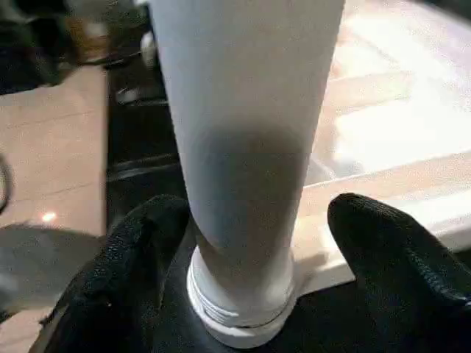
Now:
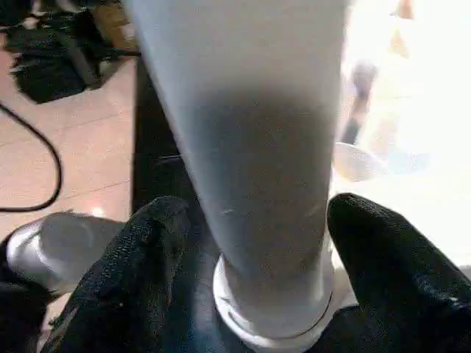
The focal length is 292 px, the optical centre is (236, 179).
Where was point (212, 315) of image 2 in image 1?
[187, 312]
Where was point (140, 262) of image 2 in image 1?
on the gripper
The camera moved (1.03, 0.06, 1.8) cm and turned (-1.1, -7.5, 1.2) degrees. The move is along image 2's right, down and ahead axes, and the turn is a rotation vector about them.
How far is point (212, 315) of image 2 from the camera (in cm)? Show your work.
In image 1: (187, 312)
Lens distortion: small
With the camera's turn undone = (187, 312) rotated by (1.1, 7.5, -1.2) degrees = (229, 304)
Disparity in x = 229 − 212 = 17 px
Pixels from centre = 229 − 236 = -7 px
Depth = (focal length × move right − pixels from centre × move ahead) / disparity = (292 × 1.03 − (-7) × 1.8) / 17 = (300.76 − (-12.6)) / 17 = 313.36 / 17 = 18.4 cm
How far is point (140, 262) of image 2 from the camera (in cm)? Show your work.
In image 1: it moves with the camera, so can't triangulate
Depth by eye ≈ 6.6 cm
